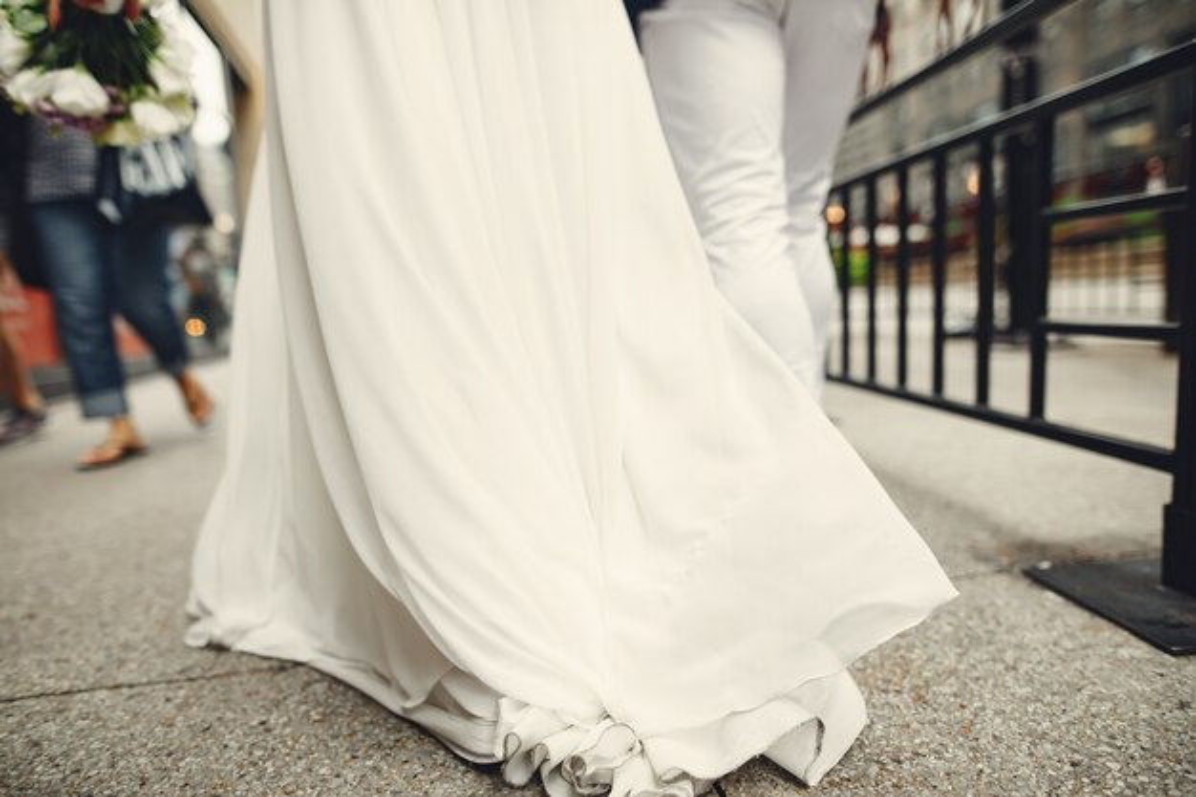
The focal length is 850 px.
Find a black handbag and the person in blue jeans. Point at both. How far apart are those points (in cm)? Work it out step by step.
Black handbag: at (151, 184), depth: about 262.2 cm
Person in blue jeans: at (102, 289), depth: about 266.2 cm
Offset in the image plane: about 36.5 cm
Depth offset = 266.2 - 262.2 = 4.0 cm
Distance = sqrt(offset in the image plane^2 + depth offset^2) = sqrt(36.5^2 + 4.0^2) = 36.7 cm
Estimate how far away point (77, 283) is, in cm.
260.6
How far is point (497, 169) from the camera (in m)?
1.095
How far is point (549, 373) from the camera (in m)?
1.098
